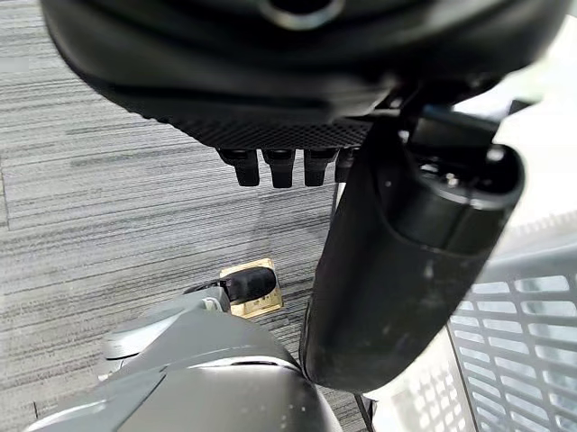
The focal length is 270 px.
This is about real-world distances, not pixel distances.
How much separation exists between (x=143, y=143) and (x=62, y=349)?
44.9 centimetres

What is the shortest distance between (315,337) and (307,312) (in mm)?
11

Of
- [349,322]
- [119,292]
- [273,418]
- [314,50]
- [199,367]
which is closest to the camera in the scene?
[314,50]

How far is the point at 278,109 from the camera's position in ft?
0.18

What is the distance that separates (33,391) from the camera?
494 millimetres

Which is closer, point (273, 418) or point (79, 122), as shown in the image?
point (273, 418)

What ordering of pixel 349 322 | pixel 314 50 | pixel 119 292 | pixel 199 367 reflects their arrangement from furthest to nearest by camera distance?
1. pixel 119 292
2. pixel 199 367
3. pixel 349 322
4. pixel 314 50

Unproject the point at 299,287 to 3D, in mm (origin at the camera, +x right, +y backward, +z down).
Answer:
(-7, -629, 138)

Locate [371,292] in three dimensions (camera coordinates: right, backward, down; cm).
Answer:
(1.6, -6.2, 1.4)

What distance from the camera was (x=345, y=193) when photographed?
0.217ft

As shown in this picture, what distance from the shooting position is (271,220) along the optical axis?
64.8cm

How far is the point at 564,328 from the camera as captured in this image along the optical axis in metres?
0.16

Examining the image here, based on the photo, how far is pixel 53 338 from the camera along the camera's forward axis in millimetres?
519

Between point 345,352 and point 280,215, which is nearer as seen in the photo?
point 345,352

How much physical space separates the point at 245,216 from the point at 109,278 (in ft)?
0.99

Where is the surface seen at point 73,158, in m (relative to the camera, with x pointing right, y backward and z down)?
(-0.494, -0.586, -0.149)

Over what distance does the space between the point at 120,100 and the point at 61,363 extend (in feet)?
2.24

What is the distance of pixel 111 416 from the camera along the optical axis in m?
0.09

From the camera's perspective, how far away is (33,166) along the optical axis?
1.858ft

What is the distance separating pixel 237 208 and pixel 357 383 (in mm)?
584

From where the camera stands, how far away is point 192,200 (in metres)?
0.62

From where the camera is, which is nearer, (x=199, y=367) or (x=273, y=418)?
(x=273, y=418)

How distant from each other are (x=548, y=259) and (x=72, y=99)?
2.822 feet
